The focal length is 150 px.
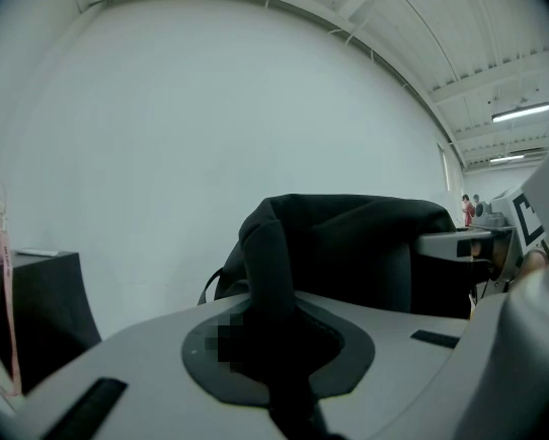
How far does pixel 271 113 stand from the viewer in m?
0.529

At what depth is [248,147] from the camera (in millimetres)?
494

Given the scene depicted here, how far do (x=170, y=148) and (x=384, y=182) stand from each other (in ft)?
3.473

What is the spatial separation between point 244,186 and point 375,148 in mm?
818

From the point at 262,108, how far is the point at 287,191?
0.340 meters

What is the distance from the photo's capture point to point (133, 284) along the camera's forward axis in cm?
34.7

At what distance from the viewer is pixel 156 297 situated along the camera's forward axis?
1.227 ft

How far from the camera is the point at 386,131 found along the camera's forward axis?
84.8 centimetres

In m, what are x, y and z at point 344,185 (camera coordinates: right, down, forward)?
(0.323, -0.160, 0.659)

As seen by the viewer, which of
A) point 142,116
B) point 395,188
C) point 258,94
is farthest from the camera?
point 395,188

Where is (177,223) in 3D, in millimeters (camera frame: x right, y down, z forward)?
(-288, 11, 409)

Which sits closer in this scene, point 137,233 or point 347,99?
point 137,233

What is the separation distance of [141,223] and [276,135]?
0.548 meters

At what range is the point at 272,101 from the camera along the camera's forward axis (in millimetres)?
531

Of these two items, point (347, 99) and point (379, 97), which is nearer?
point (347, 99)

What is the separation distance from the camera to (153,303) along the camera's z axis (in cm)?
36.8

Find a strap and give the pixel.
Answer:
(270, 252)

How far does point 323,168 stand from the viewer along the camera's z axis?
24.17 inches
